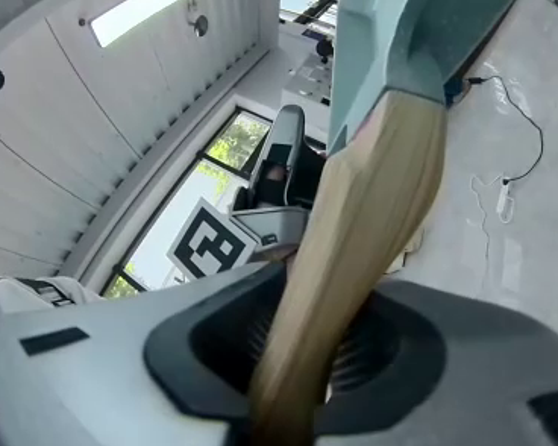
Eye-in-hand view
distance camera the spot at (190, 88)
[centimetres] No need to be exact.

241 cm.

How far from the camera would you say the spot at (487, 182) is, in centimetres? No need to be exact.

113 cm.

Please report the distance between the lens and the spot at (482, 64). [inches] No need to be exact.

52 in.

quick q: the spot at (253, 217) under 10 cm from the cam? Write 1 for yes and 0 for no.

0

